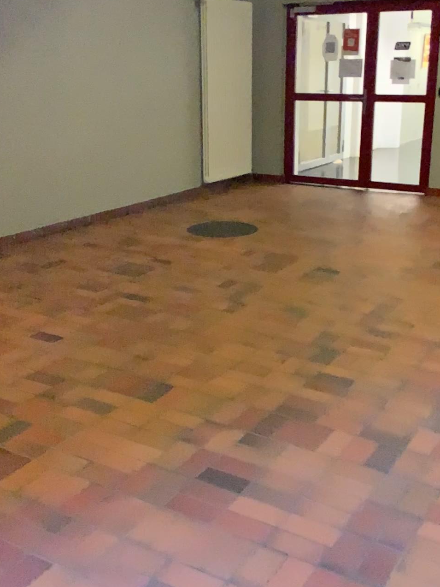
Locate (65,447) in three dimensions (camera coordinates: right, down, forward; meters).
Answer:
(-0.62, 0.62, 3.00)

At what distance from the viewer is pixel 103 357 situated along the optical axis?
12.7 ft

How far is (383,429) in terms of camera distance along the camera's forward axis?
10.2ft

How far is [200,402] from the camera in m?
3.38

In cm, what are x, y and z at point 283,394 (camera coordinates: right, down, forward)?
(30, 48, 345)

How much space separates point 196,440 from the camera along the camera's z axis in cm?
305

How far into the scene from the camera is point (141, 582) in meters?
2.24

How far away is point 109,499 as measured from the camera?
8.72 feet

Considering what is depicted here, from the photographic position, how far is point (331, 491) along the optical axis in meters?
2.69

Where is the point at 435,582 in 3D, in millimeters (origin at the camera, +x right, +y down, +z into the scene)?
(647, 867, 2225)

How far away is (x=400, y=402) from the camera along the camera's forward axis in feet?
11.0

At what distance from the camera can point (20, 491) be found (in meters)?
2.70
